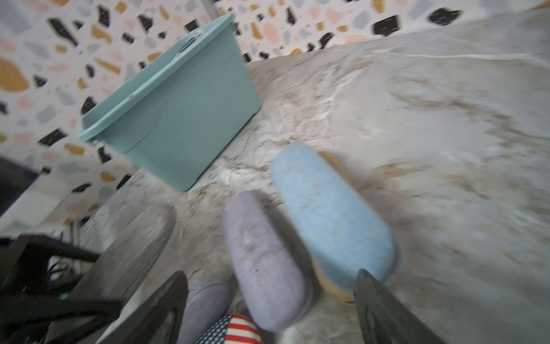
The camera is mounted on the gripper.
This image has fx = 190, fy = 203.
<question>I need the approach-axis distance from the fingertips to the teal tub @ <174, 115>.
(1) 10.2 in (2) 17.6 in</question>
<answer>1</answer>
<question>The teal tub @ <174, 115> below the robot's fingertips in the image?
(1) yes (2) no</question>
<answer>2</answer>
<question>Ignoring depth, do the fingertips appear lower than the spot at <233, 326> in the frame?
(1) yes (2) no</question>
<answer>2</answer>
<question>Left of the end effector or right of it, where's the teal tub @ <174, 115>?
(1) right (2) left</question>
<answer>2</answer>
